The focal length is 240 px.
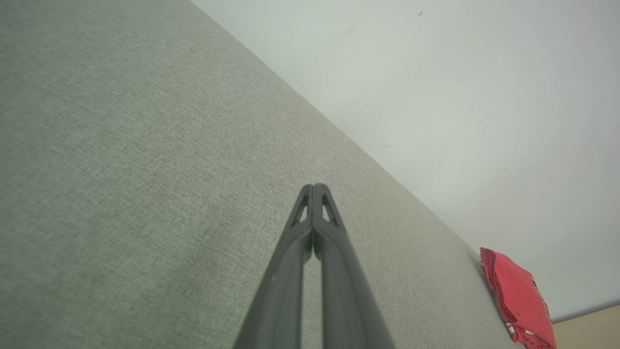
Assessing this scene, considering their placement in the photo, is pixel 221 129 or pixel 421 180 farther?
pixel 421 180

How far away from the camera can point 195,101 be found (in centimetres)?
21.3

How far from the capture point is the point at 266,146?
0.798 ft

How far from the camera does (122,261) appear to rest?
0.122 m

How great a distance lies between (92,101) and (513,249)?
1132 mm

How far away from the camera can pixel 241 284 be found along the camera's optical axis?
0.508 feet

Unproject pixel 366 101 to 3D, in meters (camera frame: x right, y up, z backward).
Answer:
(0.141, 0.213, -0.593)

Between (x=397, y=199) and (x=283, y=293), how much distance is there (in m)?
0.391

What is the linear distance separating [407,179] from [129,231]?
27.72 inches

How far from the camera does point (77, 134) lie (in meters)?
0.137

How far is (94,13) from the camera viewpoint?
0.652 ft

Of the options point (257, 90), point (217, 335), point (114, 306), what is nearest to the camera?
point (114, 306)

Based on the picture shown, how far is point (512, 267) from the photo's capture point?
47.8cm

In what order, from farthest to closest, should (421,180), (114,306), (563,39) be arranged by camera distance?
(421,180)
(563,39)
(114,306)

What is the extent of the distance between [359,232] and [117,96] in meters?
0.252

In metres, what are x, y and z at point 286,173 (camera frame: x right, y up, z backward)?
(-0.025, 0.012, -0.239)

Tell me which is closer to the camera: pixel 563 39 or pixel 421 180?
pixel 563 39

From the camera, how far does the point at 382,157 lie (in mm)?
679

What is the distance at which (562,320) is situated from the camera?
101.2 centimetres

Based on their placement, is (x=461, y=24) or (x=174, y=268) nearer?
(x=174, y=268)

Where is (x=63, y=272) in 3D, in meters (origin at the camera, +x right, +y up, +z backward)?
(-0.119, -0.042, -0.106)

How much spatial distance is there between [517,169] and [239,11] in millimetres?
828

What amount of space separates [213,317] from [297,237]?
0.332 feet
